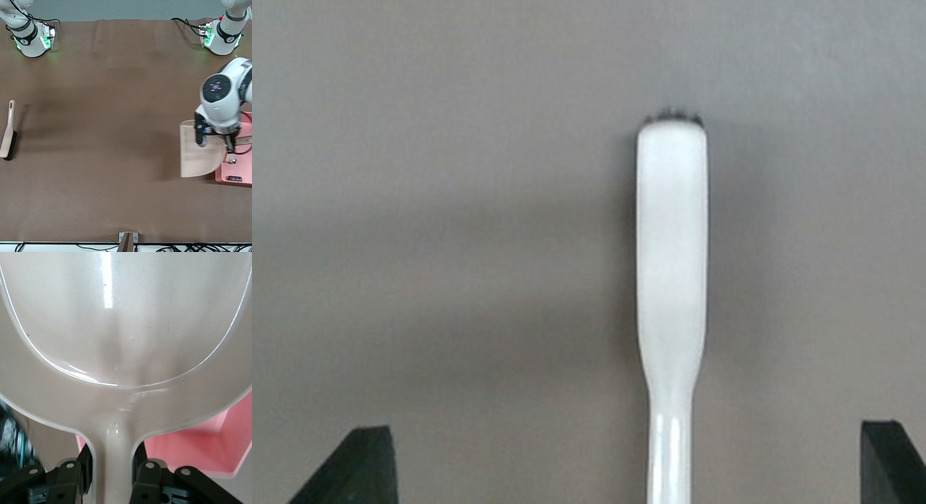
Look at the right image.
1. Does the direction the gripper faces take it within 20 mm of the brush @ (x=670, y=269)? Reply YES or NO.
NO
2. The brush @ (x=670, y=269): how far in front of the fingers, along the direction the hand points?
268 mm
